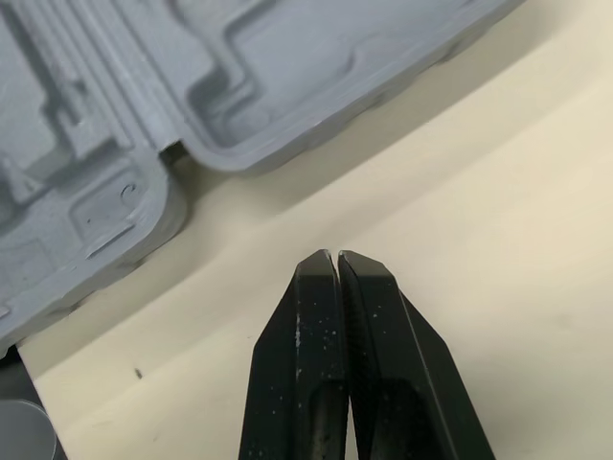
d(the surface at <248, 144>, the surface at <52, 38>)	73 mm
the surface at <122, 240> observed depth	97 mm
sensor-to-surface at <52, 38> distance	112 mm
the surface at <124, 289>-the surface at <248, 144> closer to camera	the surface at <248, 144>
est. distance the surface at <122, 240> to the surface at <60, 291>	22 mm
